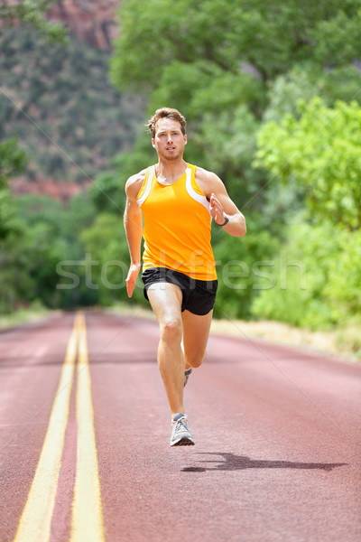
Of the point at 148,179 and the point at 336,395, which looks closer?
the point at 148,179

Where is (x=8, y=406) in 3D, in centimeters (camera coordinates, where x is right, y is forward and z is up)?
(-192, 1476, -151)

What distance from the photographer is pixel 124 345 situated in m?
33.6

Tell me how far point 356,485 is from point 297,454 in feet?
5.55

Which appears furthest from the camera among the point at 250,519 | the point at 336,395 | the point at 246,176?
the point at 246,176

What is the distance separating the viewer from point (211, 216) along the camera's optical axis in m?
9.29

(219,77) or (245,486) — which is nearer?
(245,486)

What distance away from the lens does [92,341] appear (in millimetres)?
35969

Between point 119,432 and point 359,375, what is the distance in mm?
8089

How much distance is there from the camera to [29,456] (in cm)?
962

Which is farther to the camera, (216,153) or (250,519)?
(216,153)

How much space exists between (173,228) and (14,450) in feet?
7.03

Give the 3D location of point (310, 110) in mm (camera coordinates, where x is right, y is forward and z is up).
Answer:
(2873, 29141, 3529)

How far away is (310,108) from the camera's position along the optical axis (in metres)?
29.2

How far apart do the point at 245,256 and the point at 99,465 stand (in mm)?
48616

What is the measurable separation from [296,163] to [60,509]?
22638 millimetres

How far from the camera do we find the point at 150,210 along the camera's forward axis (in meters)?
9.56

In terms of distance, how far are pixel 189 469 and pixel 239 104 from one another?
5382cm

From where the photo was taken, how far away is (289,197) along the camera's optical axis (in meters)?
53.4

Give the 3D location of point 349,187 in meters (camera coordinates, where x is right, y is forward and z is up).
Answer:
(3.46, 27.03, 1.71)

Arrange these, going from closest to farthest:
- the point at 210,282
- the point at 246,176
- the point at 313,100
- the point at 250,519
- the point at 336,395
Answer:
1. the point at 250,519
2. the point at 210,282
3. the point at 336,395
4. the point at 313,100
5. the point at 246,176

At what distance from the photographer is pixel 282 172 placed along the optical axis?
3019 cm

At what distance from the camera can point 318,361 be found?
23312 mm
